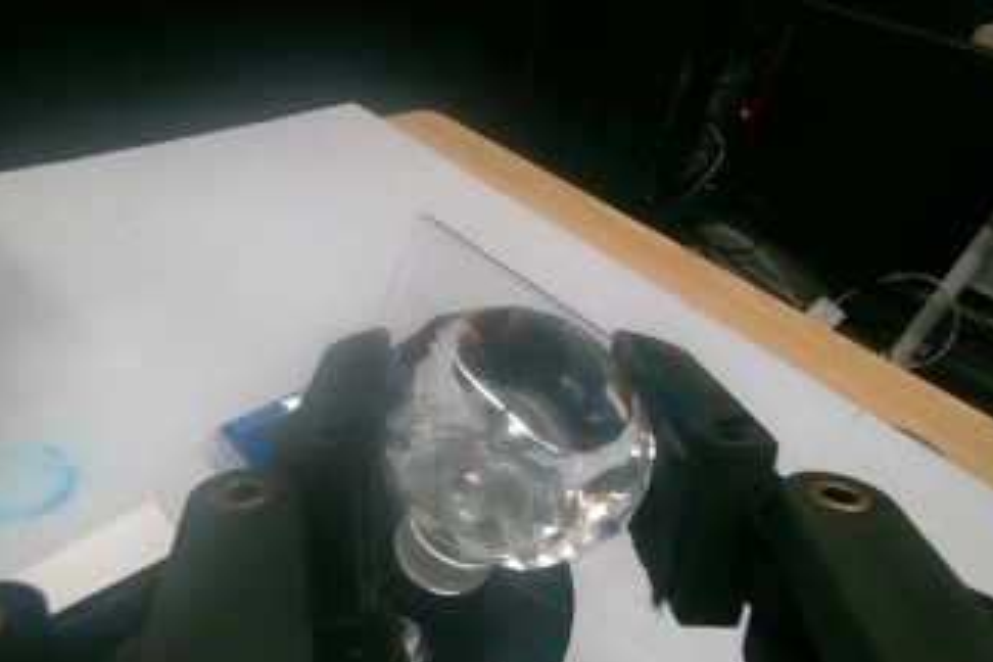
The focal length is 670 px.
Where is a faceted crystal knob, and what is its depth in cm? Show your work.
Position in the image: (516, 458)
Endpoints: (468, 313), (545, 565)
Span in the image = √((545 − 468)² + (565 − 313)²) = 264 px
Real span ≈ 3.6 cm
Distance = focal length × real span / span in the image = 670 × 3.6 / 264 = 9.1 cm
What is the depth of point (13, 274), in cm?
39.9
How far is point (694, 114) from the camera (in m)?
1.748
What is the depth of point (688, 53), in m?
1.496
